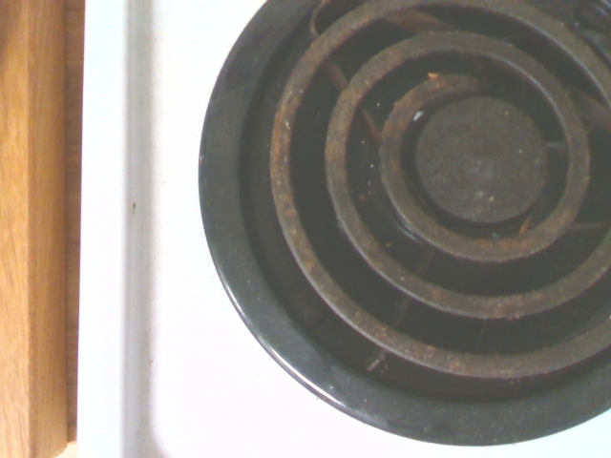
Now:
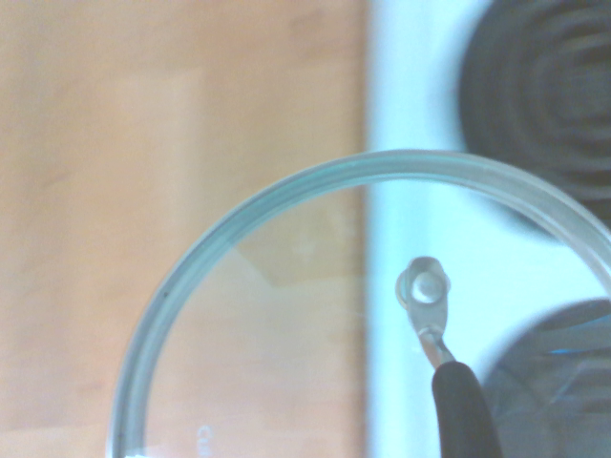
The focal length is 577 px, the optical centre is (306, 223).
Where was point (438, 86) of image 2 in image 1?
out of view
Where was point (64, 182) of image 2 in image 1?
out of view
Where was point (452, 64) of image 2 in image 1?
out of view
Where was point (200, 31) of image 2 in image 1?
out of view
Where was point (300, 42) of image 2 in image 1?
out of view
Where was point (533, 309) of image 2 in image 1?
out of view
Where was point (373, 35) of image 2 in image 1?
out of view
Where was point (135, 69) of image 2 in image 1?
out of view
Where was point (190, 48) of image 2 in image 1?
out of view
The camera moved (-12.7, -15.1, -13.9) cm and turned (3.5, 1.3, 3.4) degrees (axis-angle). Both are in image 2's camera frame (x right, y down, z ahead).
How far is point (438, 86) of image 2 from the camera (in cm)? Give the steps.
In image 1: out of view, so can't triangulate
Depth ≈ 36.7 cm
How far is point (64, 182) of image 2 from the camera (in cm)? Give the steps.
In image 1: out of view, so can't triangulate
Depth ≈ 35.7 cm
